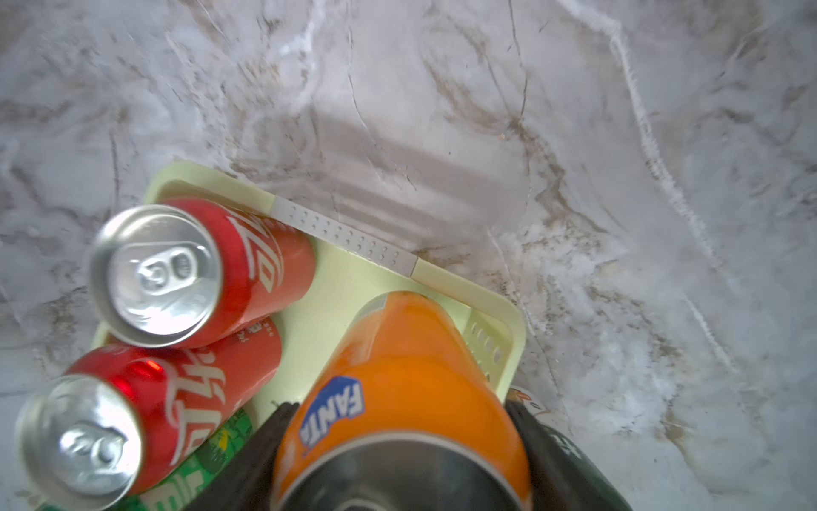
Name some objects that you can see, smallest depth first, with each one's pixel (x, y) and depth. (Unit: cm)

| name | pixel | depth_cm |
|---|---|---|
| red Coca-Cola can | [120, 419] | 11.8 |
| red Coca-Cola can | [186, 272] | 11.9 |
| green can | [181, 487] | 15.7 |
| light green plastic basket | [354, 267] | 22.8 |

